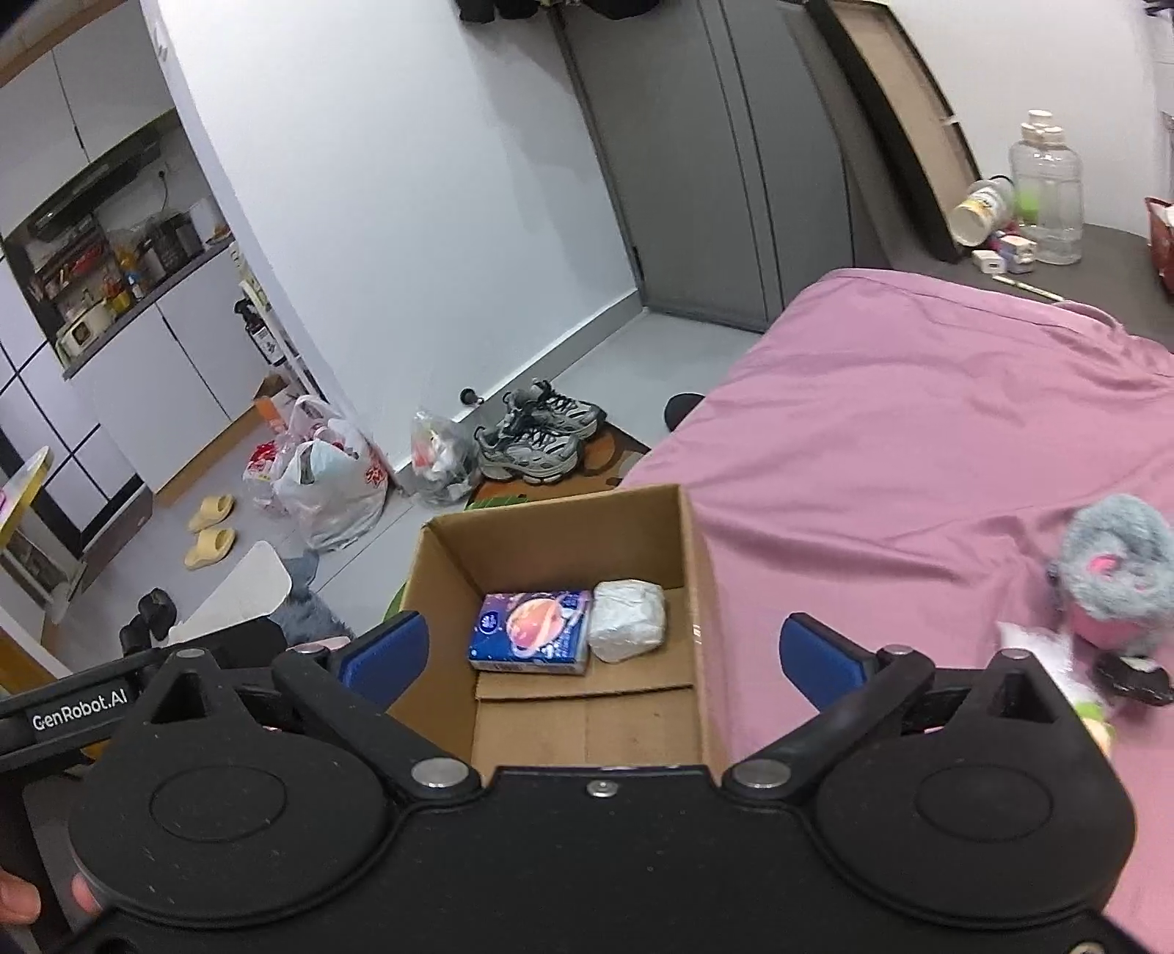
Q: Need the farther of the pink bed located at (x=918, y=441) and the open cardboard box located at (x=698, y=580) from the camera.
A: pink bed
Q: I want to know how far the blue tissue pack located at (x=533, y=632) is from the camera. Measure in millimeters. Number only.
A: 320
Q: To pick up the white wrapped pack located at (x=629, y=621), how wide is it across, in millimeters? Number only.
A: 47
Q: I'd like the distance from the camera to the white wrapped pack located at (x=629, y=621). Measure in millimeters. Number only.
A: 303
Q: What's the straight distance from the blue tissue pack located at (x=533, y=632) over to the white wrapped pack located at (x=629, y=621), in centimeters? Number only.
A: 6.1
